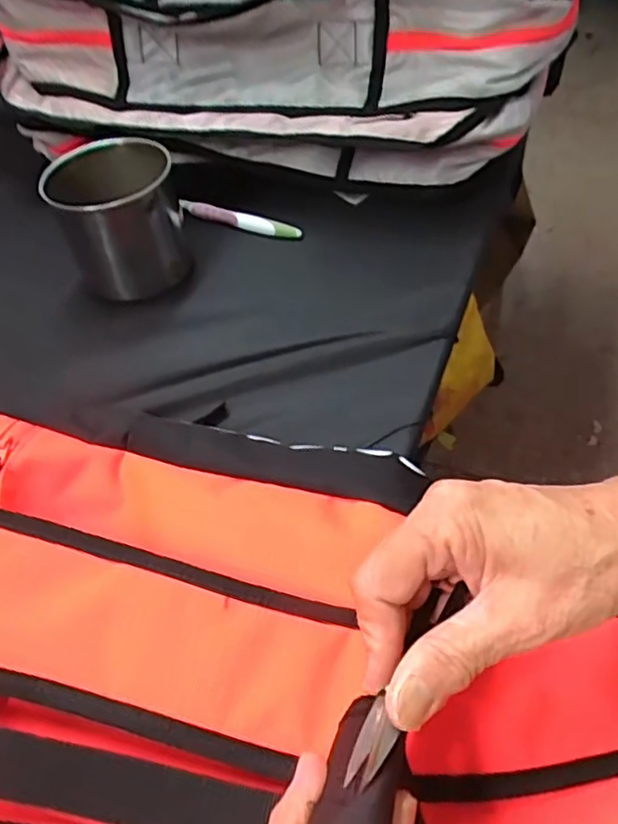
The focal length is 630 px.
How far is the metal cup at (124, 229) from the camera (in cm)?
52.5
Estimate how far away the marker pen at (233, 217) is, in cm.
57.9
